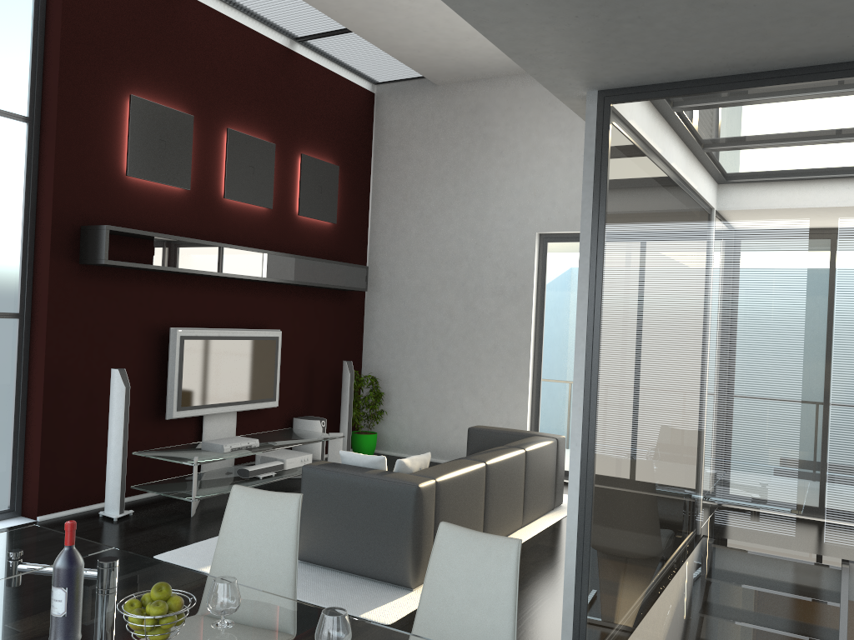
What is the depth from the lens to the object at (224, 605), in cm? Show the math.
Edges: (232, 576), (217, 628)
Real size across the view ≈ 15.7 cm
Size in the image = sqrt((232 - 217)^2 + (628 - 576)^2) = 54 px
Focal length ≈ 740 px
Distance from the camera = focal length * real size / size in the image = 740 * 15.7 / 54 = 215.1 cm
